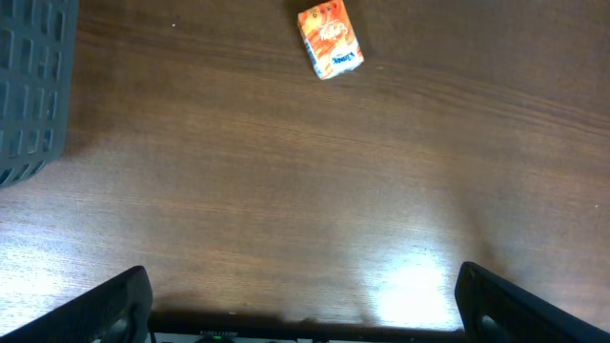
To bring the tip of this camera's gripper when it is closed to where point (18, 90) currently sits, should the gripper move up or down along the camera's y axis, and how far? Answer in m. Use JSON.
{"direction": "up", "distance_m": 0.100}

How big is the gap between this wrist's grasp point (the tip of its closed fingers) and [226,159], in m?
0.294

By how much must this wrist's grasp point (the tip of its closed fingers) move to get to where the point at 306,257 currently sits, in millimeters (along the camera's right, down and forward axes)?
(2, 77, 305)

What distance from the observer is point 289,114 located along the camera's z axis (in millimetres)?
374

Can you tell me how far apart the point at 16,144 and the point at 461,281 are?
0.334 m

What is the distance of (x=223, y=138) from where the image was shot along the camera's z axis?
0.365m

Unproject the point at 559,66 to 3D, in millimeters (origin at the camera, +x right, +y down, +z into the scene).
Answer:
(350, -146, 421)

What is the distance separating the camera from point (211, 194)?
0.372 meters

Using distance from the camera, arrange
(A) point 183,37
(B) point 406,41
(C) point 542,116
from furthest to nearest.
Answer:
1. (C) point 542,116
2. (B) point 406,41
3. (A) point 183,37

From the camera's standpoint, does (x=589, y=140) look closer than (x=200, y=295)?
No

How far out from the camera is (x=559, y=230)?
1.497 ft

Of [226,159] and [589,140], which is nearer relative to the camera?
[226,159]

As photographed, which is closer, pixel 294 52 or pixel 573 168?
pixel 294 52

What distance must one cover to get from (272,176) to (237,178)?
1.63 inches

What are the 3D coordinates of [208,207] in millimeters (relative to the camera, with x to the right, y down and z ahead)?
(-118, 43, 373)

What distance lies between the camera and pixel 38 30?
262 millimetres

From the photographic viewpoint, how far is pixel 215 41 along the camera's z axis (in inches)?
13.80

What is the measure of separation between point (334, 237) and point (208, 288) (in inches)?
6.71

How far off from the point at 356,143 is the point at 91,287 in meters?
0.364

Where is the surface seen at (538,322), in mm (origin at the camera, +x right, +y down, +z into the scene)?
(49, 31, 64)

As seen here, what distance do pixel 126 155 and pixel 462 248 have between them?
45.2 cm

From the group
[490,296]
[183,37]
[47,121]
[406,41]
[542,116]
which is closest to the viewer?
[490,296]

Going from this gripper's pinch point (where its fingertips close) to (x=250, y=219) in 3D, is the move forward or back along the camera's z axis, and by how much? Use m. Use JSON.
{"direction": "forward", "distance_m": 0.288}

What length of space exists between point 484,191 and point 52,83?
52.3cm

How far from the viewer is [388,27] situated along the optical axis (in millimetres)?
378

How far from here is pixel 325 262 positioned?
40.5cm

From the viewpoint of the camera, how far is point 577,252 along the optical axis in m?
0.466
